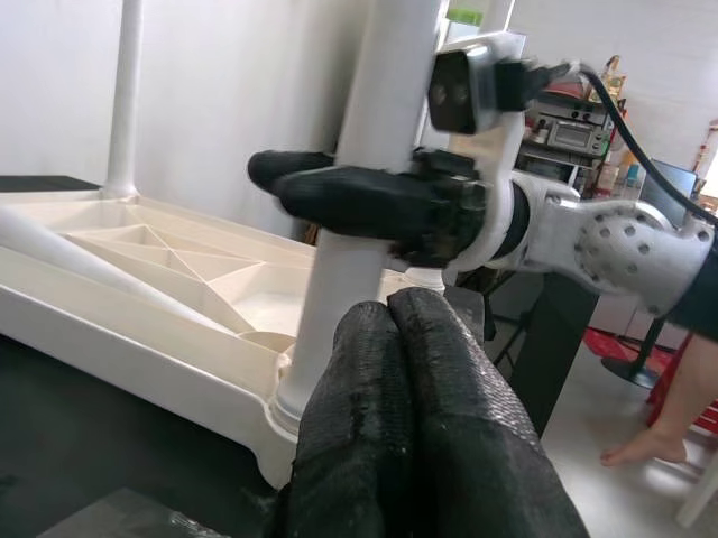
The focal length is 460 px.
**Question:** How far does the spot at pixel 435,308 lie from the point of view of this shot?
[A] 8.1 cm
[B] 5.8 cm
[C] 11.4 cm
[D] 15.9 cm
**Answer:** A

**Question:** Camera distance of the spot at pixel 221,433?
[A] 26.1 cm
[B] 14.9 cm
**Answer:** A

**Question:** Based on this photo, what's the distance between the spot at pixel 435,308 and the spot at pixel 585,228?
[A] 22.8 cm
[B] 38.5 cm
[C] 8.0 cm
[D] 13.5 cm
**Answer:** A

**Question:** Tell me the distance between the spot at pixel 618,239 and the spot at pixel 221,433.
[A] 6.4 cm
[B] 25.6 cm
[C] 51.0 cm
[D] 12.9 cm
**Answer:** B

